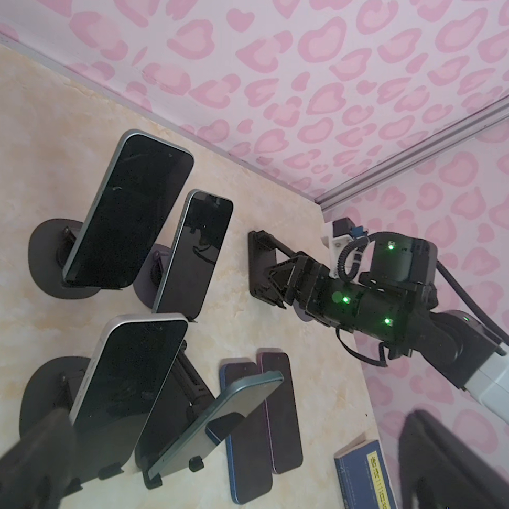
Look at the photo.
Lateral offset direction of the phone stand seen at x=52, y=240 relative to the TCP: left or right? left
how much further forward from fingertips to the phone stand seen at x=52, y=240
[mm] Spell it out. two hundred sixty millimetres
